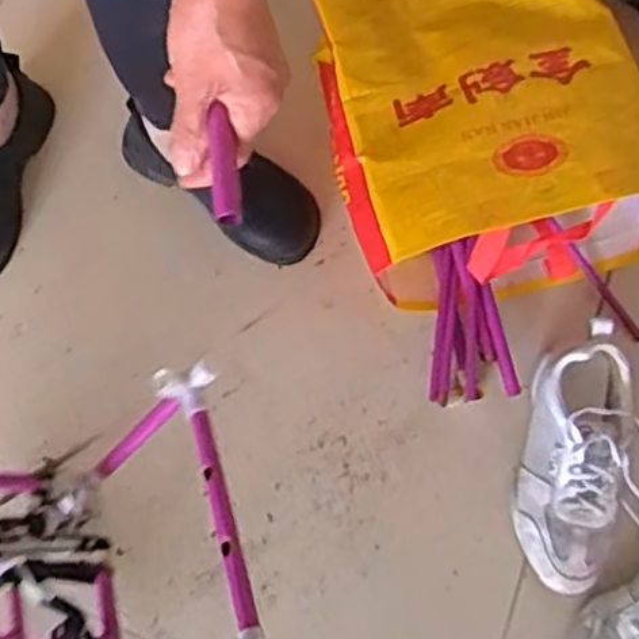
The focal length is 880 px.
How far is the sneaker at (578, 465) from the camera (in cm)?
88.4
